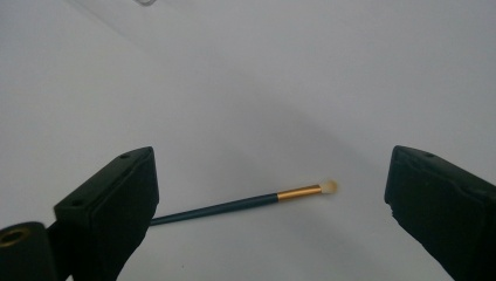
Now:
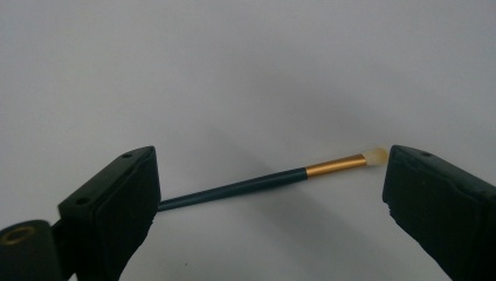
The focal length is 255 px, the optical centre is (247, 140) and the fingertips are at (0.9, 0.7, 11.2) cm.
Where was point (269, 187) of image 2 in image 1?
[250, 206]
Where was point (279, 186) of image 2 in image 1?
[256, 207]
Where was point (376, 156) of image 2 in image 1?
[328, 186]
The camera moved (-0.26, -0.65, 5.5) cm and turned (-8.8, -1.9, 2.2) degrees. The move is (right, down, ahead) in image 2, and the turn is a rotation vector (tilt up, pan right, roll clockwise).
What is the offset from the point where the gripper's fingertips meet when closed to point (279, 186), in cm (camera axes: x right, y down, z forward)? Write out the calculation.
Match in image 1: (256, 207)
Lens distortion: small
Without the rotation = (256, 207) rotated by (8.8, 1.9, -2.2) degrees = (266, 166)
Parallax in y = 166 - 186 = -20 px
Pixels from centre = 166 - 140 = 26 px
Depth = (focal length × move down - pixels from centre × move ahead) / parallax = (255 × (-0.65) - 26 × 5.5) / (-20) = (-165.75 - 143) / (-20) = -308.75 / (-20) = 15.4 cm
Right of the camera = (x - centre x) × depth / focal length = (279 - 247) × 15.4 / 255 = 1.9 cm
Down from the camera = (y - centre y) × depth / focal length = (186 - 140) × 15.4 / 255 = 2.8 cm
From the fingertips = (right, down, depth) - fingertips = (1.9, 2.8, 15.4) - (0.9, 0.7, 11.2) = (1.0, 2.1, 4.2) cm
Between the fingers? no
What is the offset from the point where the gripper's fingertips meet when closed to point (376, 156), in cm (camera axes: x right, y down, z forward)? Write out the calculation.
Match in image 1: (328, 186)
Lens distortion: small
Without the rotation = (328, 186) rotated by (8.8, 1.9, -2.2) degrees = (337, 143)
Parallax in x = 337 - 376 = -39 px
Pixels from centre = 337 - 247 = 90 px
Depth = (focal length × move right - pixels from centre × move ahead) / parallax = (255 × (-0.26) - 90 × 5.5) / (-39) = (-66.3 - 495) / (-39) = -561.3 / (-39) = 14.4 cm
Right of the camera = (x - centre x) × depth / focal length = (376 - 247) × 14.4 / 255 = 7.3 cm
Down from the camera = (y - centre y) × depth / focal length = (156 - 140) × 14.4 / 255 = 0.9 cm
From the fingertips = (right, down, depth) - fingertips = (7.3, 0.9, 14.4) - (0.9, 0.7, 11.2) = (6.4, 0.2, 3.2) cm
Between the fingers? no
